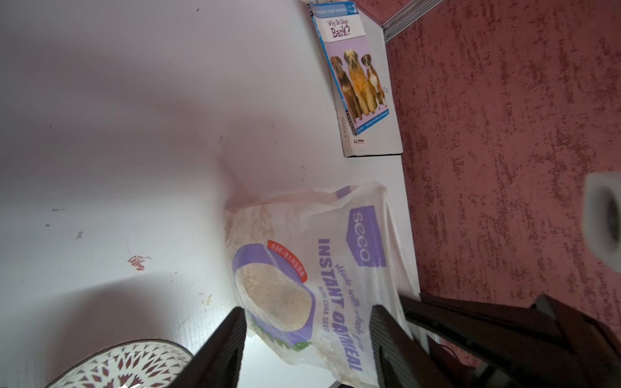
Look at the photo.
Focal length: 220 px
Question: Depth of the spot at [92, 369] from the viewer in centimetres? No need to be exact.
Answer: ~16 cm.

Question: i need the depth for the spot at [86, 82]
(Unit: centimetres) No need to be exact.
Answer: ~20 cm.

Question: What's the depth of the spot at [184, 185] in this frame in centimetres? No need to be exact.
Answer: ~25 cm.

Question: In terms of depth, which comes first from the camera: the spot at [307, 356] or the spot at [138, 193]?
Answer: The spot at [307, 356].

Question: Give the depth of the spot at [127, 105] relative to the camera. (Unit: centimetres) No need to be exact.
Answer: ~22 cm.

Question: How far off is the spot at [434, 72] from whoever took this picture in centimetres? No need to be exact.
Answer: ~58 cm.

Question: Any idea how far the spot at [434, 72] is from the spot at [127, 105] in centimetres? No need to be exact.
Answer: ~67 cm.

Question: I want to know how far the spot at [307, 356] is from the spot at [184, 185]. (Unit: centimetres) No need to be exact.
Answer: ~20 cm.

